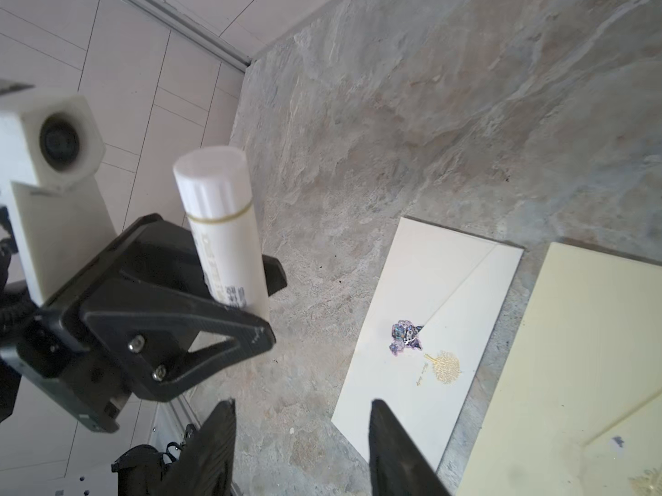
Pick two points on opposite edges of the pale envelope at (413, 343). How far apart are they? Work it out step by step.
Real span ≈ 10.8 cm
Edges: (362, 325), (477, 366)
Span in pixels = √((477 − 362)² + (366 − 325)²) = 122 px
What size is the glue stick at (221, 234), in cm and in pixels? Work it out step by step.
Real span ≈ 6.0 cm
Edges: (207, 147), (233, 306)
Span in pixels = √((233 − 207)² + (306 − 147)²) = 161 px
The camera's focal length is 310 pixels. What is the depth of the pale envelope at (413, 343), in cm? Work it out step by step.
Depth = focal length × real span / span in pixels = 310 × 10.8 / 122 = 27.4 cm
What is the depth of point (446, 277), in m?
0.268
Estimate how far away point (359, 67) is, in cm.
41.4
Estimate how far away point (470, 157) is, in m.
0.274
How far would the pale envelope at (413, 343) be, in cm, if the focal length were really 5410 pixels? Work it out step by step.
Depth = focal length × real span / span in pixels = 5410 × 10.8 / 122 = 478.9 cm
